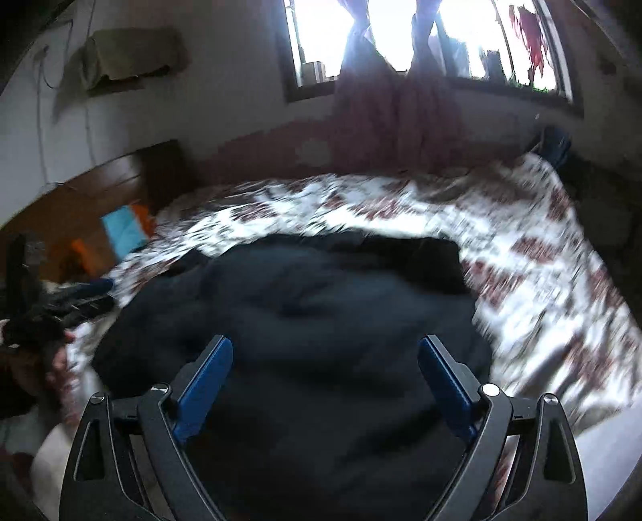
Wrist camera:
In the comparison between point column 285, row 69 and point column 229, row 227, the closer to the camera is point column 229, row 227.
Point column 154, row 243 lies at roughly 96 centimeters from the camera.
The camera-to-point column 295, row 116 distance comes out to 117 centimeters.
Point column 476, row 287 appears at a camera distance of 39 centimeters.
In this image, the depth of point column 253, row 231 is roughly 67 centimeters.
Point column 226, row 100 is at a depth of 118 centimeters.
